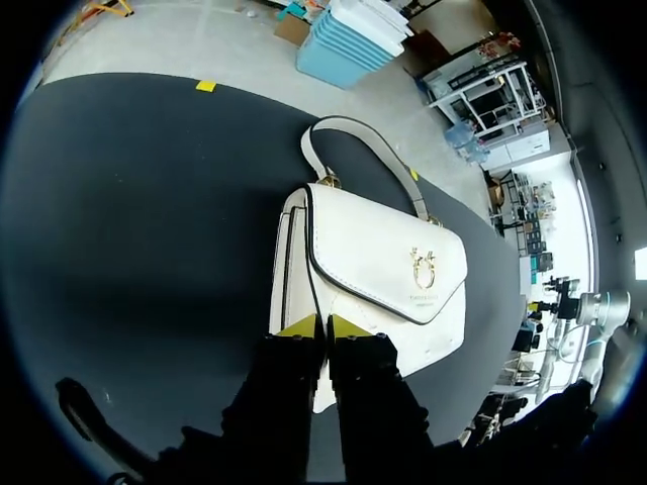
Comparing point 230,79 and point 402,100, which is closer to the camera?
point 230,79

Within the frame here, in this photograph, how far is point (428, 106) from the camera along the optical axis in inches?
100.99

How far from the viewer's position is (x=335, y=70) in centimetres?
115.1

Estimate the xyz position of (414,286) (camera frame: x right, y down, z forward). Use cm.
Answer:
(7.0, 3.5, 15.1)

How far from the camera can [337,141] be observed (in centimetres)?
20.0

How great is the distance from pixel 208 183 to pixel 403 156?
6.381ft

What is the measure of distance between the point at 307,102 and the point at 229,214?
1371 mm

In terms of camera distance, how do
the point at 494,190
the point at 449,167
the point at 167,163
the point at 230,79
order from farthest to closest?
the point at 494,190 > the point at 449,167 > the point at 230,79 > the point at 167,163

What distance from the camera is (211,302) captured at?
122 millimetres

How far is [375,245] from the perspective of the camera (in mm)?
140

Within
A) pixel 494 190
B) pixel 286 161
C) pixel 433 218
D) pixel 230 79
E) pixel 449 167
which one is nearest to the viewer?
pixel 286 161

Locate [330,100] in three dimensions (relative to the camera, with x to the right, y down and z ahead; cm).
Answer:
(4.9, -100.8, 130.6)

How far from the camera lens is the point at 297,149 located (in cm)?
17.4

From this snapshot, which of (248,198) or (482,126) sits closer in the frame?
(248,198)

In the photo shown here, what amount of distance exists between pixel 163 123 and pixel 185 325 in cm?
14.8

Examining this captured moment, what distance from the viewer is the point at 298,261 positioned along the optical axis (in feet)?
0.407

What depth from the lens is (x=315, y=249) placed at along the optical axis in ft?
0.381

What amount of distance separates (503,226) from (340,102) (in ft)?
16.512

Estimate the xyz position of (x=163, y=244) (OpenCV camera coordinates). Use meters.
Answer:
(-0.102, 0.002, 0.109)

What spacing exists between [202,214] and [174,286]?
0.051 meters

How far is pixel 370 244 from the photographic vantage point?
13.8 centimetres

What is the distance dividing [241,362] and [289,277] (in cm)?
7.4

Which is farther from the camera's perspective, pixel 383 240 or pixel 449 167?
pixel 449 167
